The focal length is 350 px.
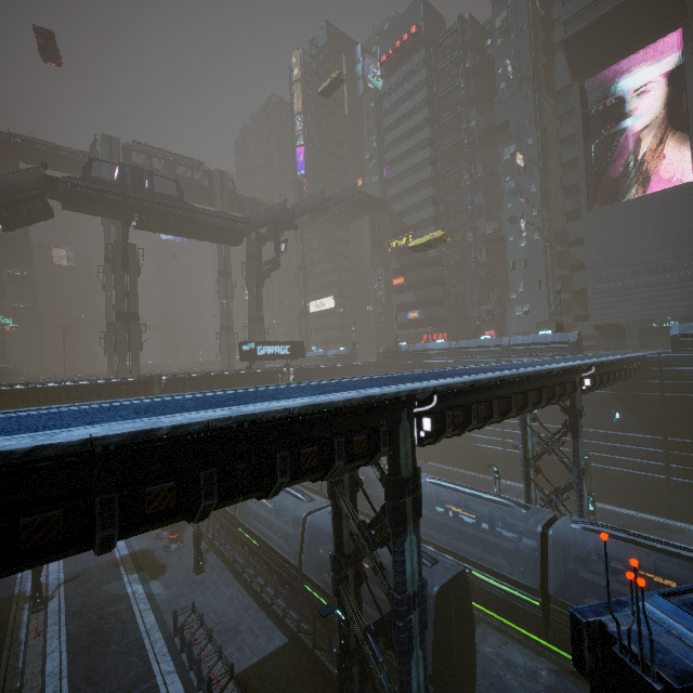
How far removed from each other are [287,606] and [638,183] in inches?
2580

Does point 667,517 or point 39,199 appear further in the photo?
point 39,199

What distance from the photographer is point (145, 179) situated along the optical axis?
38.7 m

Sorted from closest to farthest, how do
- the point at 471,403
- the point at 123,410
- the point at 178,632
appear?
the point at 123,410, the point at 471,403, the point at 178,632

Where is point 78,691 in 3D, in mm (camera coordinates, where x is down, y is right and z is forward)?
(13849, -10762, 13914)

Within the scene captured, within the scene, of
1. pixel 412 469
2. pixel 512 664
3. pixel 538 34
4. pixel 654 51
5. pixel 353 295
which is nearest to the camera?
pixel 412 469

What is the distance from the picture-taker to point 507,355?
34125 mm

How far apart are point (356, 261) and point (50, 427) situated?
7391 centimetres

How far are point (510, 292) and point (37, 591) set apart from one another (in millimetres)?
51082

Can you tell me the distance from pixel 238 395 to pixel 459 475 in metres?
33.8

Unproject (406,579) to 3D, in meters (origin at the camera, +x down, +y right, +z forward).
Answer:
(6.06, 1.56, 9.00)

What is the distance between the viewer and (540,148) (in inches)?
1735

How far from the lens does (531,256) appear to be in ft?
144

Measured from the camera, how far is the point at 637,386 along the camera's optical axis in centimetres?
2620

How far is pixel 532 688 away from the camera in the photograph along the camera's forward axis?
14258 millimetres

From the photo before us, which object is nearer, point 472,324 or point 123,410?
point 123,410

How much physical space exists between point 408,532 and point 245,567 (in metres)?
15.4

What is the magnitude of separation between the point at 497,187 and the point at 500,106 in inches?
418

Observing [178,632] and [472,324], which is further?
[472,324]

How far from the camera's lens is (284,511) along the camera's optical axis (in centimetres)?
2064

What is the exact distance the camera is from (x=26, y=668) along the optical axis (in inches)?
593

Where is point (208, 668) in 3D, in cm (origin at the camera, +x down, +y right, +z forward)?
(1312, -562, 1412)

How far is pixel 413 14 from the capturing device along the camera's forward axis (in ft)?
176
